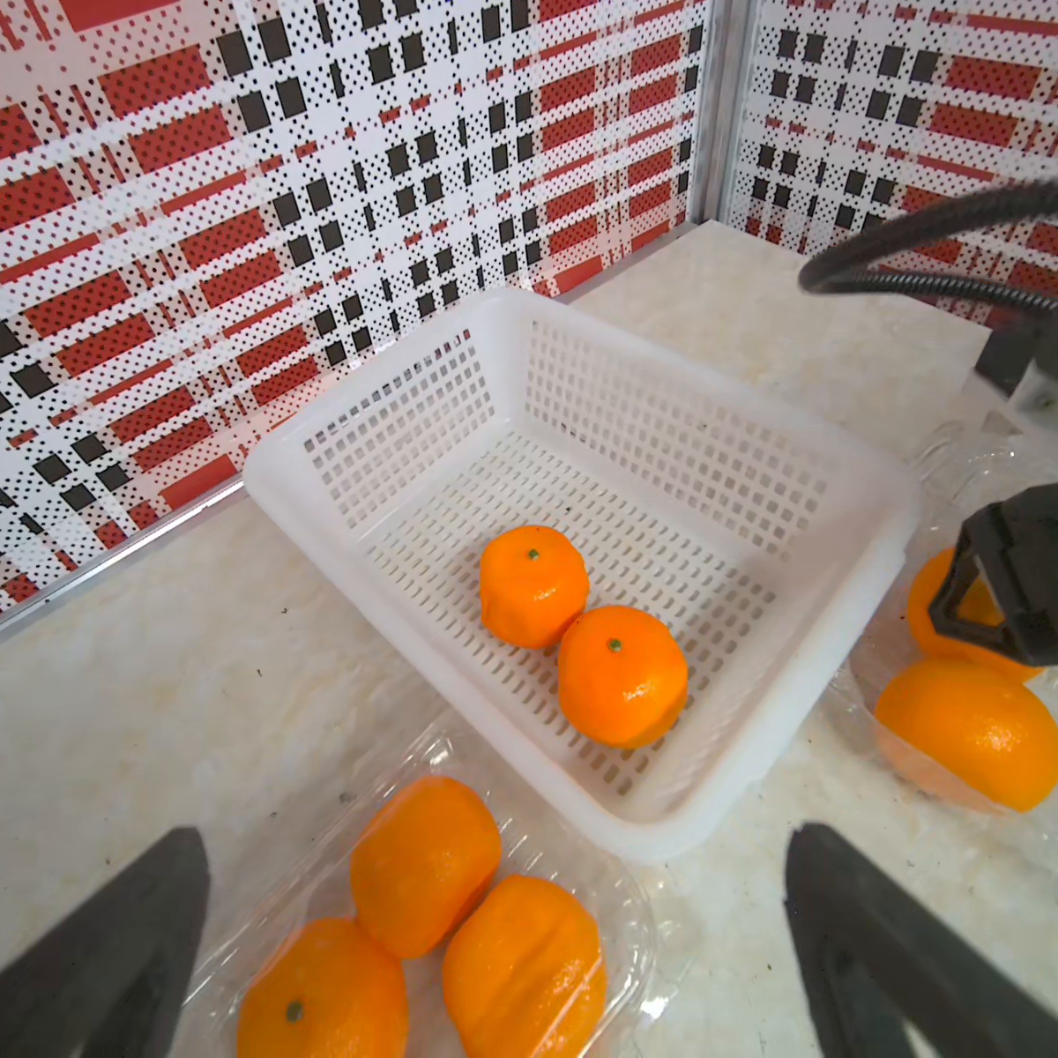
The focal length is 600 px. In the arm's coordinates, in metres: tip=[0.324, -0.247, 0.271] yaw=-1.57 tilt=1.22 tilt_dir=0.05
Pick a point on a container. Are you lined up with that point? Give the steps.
Container: at (646, 923)
Where the gripper would land if lowered vertically: (558, 1011)
Error right in the picture ≈ 0.045 m
Error up in the picture ≈ 0.038 m
Picture right, in the arm's axes = (cos(yaw), sin(yaw)) = (cos(-1.57), sin(-1.57)) = (0.001, -1.000)
Picture up, in the arm's axes = (-sin(yaw), cos(yaw)) = (1.000, 0.001)
Move = error right × picture right + error up × picture up = 0.045 × (0.001, -1.000) + 0.038 × (1.000, 0.001) = (0.038, -0.045) m
Target = tip + move = (0.324, -0.247) + (0.038, -0.045) = (0.362, -0.292) m
Length of the move = √(0.038² + (-0.045)²) = 0.059 m
Lined up (within 0.02 m)? 0.059 ≥ 0.02, so no
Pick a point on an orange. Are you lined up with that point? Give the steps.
Orange: at (428, 850)
Where the gripper would land if lowered vertically: (558, 1011)
Error right in the picture ≈ -0.055 m
Error up in the picture ≈ 0.055 m
Picture right, in the arm's axes = (cos(yaw), sin(yaw)) = (cos(-1.57), sin(-1.57)) = (0.001, -1.000)
Picture up, in the arm's axes = (-sin(yaw), cos(yaw)) = (1.000, 0.001)
Move = error right × picture right + error up × picture up = -0.055 × (0.001, -1.000) + 0.055 × (1.000, 0.001) = (0.055, 0.055) m
Target = tip + move = (0.324, -0.247) + (0.055, 0.055) = (0.379, -0.192) m
Length of the move = √(0.055² + 0.055²) = 0.078 m
Lined up (within 0.02 m)? 0.078 ≥ 0.02, so no
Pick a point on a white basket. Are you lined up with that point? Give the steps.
White basket: at (734, 519)
Where the gripper would land if lowered vertically: (558, 1011)
Error right in the picture ≈ 0.143 m
Error up in the picture ≈ 0.259 m
Picture right, in the arm's axes = (cos(yaw), sin(yaw)) = (cos(-1.57), sin(-1.57)) = (0.001, -1.000)
Picture up, in the arm's axes = (-sin(yaw), cos(yaw)) = (1.000, 0.001)
Move = error right × picture right + error up × picture up = 0.143 × (0.001, -1.000) + 0.259 × (1.000, 0.001) = (0.259, -0.143) m
Target = tip + move = (0.324, -0.247) + (0.259, -0.143) = (0.583, -0.390) m
Length of the move = √(0.259² + (-0.143)²) = 0.296 m
Lined up (within 0.02 m)? 0.296 ≥ 0.02, so no
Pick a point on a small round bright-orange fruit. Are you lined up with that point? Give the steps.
Small round bright-orange fruit: at (534, 585)
Where the gripper would land if lowered vertically: (558, 1011)
Error right in the picture ≈ 0.001 m
Error up in the picture ≈ 0.195 m
Picture right, in the arm's axes = (cos(yaw), sin(yaw)) = (cos(-1.57), sin(-1.57)) = (0.001, -1.000)
Picture up, in the arm's axes = (-sin(yaw), cos(yaw)) = (1.000, 0.001)
Move = error right × picture right + error up × picture up = 0.001 × (0.001, -1.000) + 0.195 × (1.000, 0.001) = (0.195, -0.001) m
Target = tip + move = (0.324, -0.247) + (0.195, -0.001) = (0.519, -0.248) m
Length of the move = √(0.195² + (-0.001)²) = 0.195 m
Lined up (within 0.02 m)? 0.195 ≥ 0.02, so no
